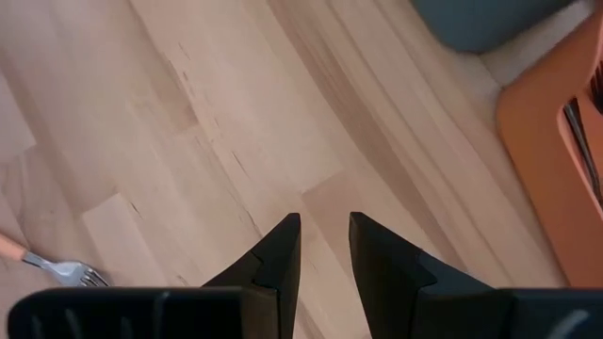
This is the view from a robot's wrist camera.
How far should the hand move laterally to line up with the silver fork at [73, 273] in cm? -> Left: 20.6 cm.
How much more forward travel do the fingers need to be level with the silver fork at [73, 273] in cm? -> 11.9 cm.
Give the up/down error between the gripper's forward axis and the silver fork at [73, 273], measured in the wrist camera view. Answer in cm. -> Down: 12.0 cm.
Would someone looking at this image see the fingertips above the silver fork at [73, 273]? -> Yes.
